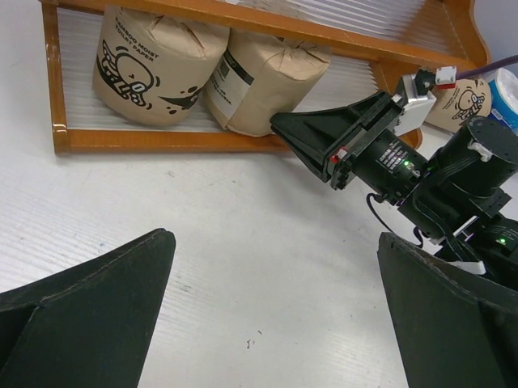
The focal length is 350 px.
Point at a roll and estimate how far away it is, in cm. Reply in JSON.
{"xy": [160, 52], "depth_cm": 26.8}
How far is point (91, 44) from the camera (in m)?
0.38
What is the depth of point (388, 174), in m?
0.34
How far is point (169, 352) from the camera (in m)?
0.31
